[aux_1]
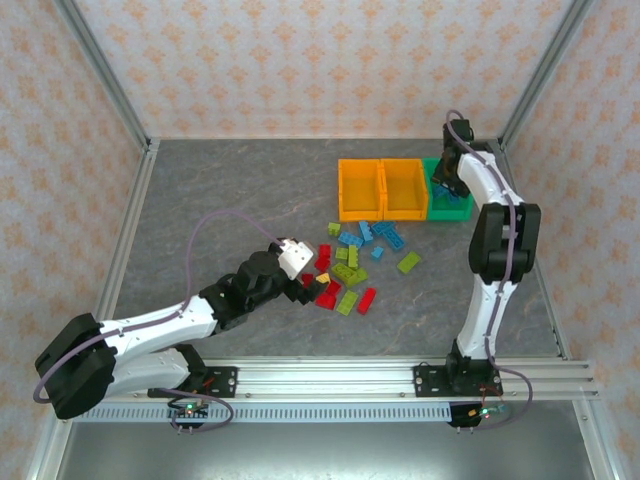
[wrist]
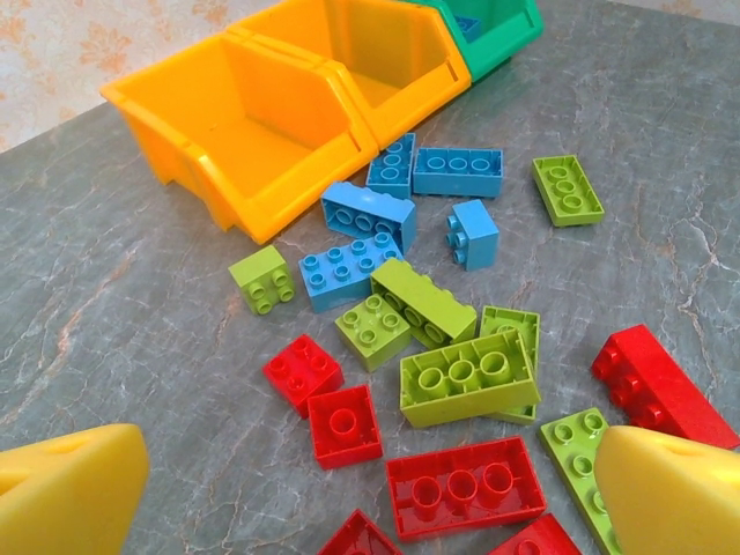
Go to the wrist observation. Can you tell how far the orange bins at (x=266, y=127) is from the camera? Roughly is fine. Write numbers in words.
forty-two centimetres
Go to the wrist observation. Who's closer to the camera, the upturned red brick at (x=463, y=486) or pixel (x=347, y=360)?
the upturned red brick at (x=463, y=486)
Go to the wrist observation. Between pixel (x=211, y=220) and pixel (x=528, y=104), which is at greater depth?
pixel (x=528, y=104)
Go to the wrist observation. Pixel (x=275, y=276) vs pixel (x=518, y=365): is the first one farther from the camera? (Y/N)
Y
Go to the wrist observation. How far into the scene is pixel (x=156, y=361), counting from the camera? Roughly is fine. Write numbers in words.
twenty-eight centimetres
